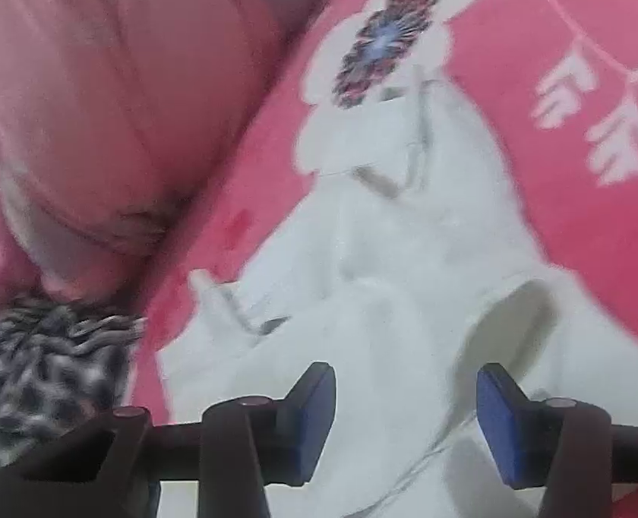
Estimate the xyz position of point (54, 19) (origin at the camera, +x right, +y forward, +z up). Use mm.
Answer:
(-291, 521, 249)

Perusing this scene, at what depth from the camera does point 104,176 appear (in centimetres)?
60.9

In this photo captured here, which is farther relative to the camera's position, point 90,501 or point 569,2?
point 569,2

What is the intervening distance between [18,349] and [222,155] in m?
0.388

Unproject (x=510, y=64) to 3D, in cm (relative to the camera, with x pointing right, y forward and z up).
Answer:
(10.6, 29.5, 11.1)

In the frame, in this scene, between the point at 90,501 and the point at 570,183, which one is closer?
the point at 90,501

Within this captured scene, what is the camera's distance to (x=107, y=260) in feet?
2.266

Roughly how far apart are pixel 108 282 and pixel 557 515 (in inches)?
28.58

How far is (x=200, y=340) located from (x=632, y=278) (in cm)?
33.9

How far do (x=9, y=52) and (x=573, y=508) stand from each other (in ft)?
2.085

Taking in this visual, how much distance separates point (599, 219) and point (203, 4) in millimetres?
546

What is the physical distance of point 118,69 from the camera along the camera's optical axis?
1.880ft

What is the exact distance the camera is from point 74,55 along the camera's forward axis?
54.0cm

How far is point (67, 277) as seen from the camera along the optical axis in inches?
26.25

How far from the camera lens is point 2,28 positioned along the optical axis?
50.7 centimetres

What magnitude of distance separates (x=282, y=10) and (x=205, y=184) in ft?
0.776

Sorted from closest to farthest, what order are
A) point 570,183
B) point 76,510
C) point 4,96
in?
point 76,510
point 570,183
point 4,96

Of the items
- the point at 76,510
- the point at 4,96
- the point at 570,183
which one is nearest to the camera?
the point at 76,510

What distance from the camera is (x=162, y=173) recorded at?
0.651 metres

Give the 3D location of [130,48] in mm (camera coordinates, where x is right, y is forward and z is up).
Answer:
(-214, 573, 227)

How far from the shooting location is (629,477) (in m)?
0.075

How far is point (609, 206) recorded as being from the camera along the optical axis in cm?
19.8

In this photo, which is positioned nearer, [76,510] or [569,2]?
[76,510]
